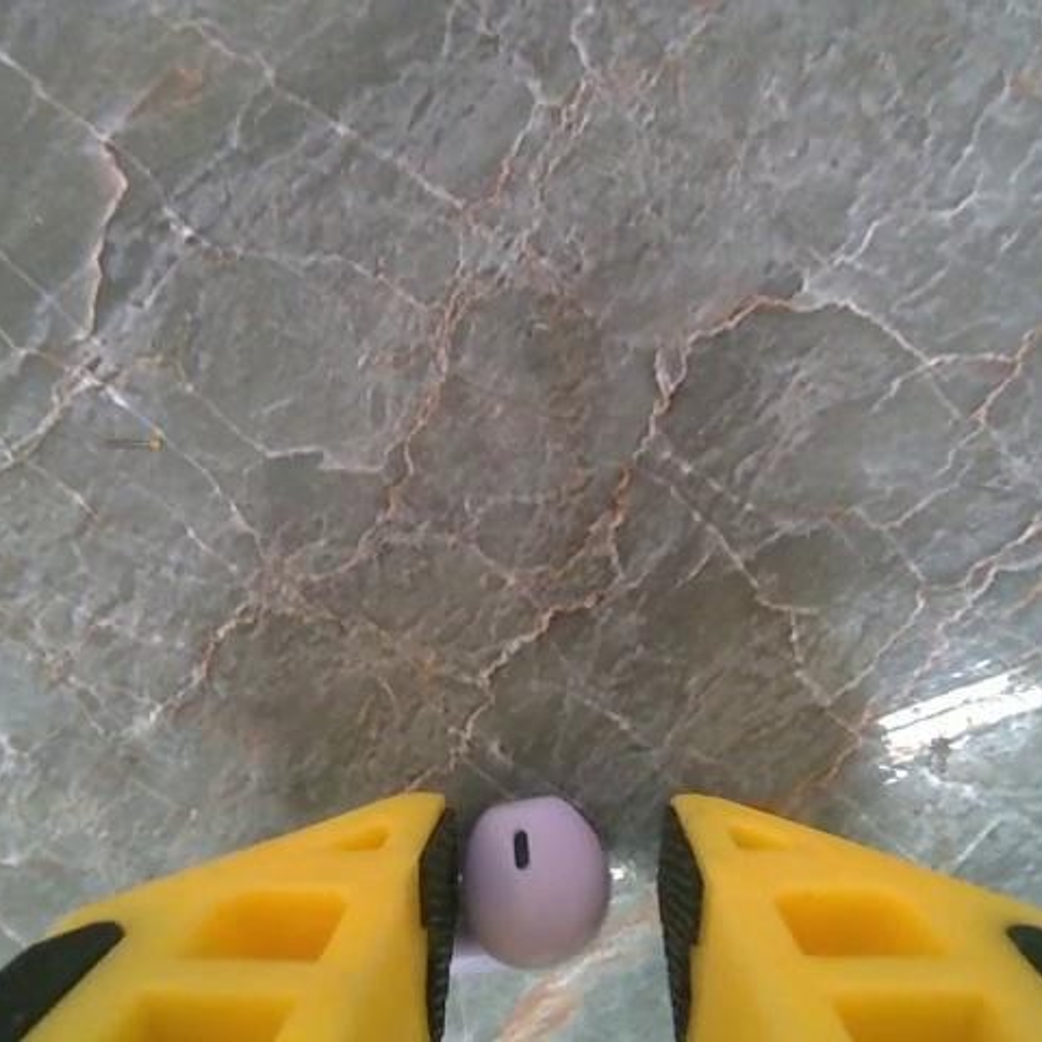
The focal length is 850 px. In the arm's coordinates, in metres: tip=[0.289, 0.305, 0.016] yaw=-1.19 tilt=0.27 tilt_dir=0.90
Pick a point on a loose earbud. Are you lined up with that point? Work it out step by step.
Loose earbud: at (532, 875)
Where the gripper would land: (561, 833)
Offset right in the picture ≈ -0.001 m
Offset up in the picture ≈ 0.002 m
Picture right, in the arm's axes = (cos(yaw), sin(yaw)) = (cos(-1.19), sin(-1.19)) = (0.372, -0.928)
Picture up, in the arm's axes = (-sin(yaw), cos(yaw)) = (0.928, 0.372)
Move = offset right · picture right + offset up · picture up = -0.001 · (0.372, -0.928) + 0.002 · (0.928, 0.372) = (0.001, 0.002) m
Target = tip + move = (0.289, 0.305) + (0.001, 0.002) = (0.290, 0.307) m
Distance to move = √(0.001² + 0.002²) = 0.002 m
Lined up (within 0.02 m)? 0.002 < 0.02, so yes
